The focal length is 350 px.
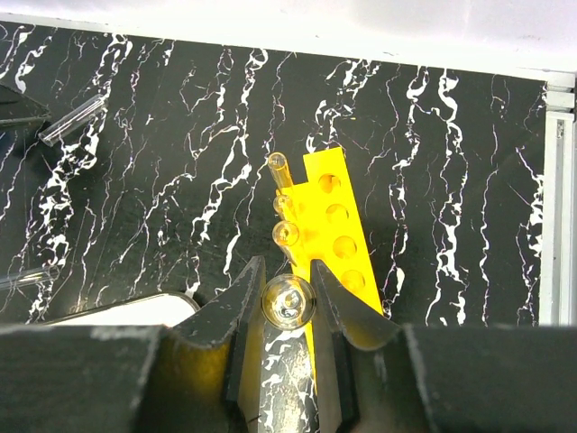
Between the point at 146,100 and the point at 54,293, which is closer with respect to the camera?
the point at 54,293

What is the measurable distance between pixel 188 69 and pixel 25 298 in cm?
36.7

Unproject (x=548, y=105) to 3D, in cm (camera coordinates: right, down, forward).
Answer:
(32.4, -14.4, 44.1)

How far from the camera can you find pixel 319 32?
47.8 centimetres

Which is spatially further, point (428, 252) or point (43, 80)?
point (43, 80)

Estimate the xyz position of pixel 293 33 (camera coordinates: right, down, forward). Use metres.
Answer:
(0.002, -0.259, 0.488)

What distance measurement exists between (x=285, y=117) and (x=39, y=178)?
344mm

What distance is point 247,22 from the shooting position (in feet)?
1.581

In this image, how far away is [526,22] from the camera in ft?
1.312

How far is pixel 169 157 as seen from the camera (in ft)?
1.521

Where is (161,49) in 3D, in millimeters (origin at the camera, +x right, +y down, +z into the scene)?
(-190, -249, 509)

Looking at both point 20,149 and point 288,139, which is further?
point 20,149

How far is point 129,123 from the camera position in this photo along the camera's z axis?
483 millimetres

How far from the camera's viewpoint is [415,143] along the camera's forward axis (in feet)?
1.434

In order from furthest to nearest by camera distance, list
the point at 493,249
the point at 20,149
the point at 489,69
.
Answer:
the point at 20,149
the point at 489,69
the point at 493,249

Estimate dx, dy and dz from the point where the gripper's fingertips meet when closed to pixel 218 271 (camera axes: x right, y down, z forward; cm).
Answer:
(-8.5, 4.2, 27.0)

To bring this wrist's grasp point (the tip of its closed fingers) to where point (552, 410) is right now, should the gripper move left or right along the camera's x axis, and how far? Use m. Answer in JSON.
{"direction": "right", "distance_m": 0.024}

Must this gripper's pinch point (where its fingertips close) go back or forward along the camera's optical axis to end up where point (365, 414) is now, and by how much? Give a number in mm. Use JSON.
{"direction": "back", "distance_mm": 99}

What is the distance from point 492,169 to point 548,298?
0.156 m

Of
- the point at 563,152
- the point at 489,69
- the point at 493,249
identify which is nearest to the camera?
the point at 493,249

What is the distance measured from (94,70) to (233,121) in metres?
0.234

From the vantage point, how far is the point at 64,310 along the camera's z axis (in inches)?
16.71

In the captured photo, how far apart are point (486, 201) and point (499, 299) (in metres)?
0.113

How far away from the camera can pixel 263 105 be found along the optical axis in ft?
1.542

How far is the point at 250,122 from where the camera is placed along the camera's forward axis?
466mm

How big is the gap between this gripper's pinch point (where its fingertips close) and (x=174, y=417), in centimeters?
10.7

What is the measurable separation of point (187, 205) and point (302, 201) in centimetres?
17.7
